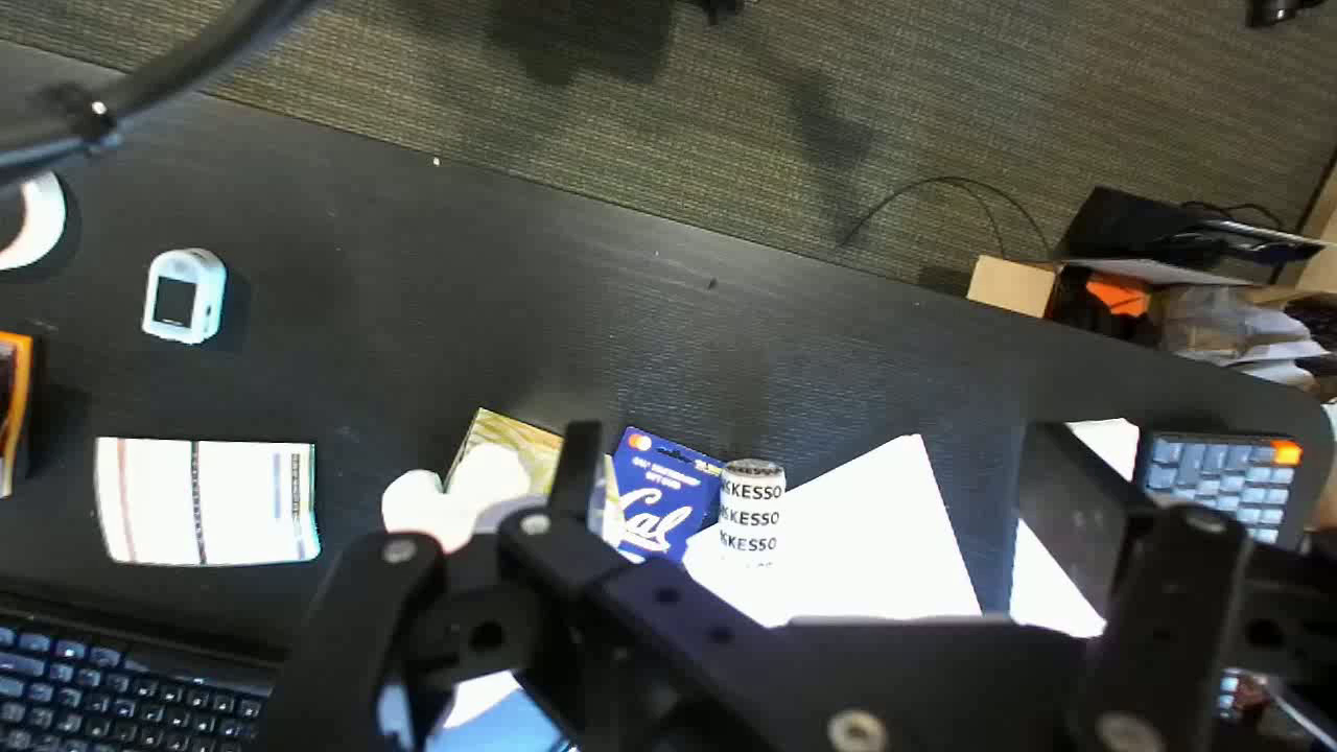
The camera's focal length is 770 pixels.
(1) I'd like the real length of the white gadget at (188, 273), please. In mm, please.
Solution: ~62 mm
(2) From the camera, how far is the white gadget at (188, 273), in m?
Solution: ~0.507 m
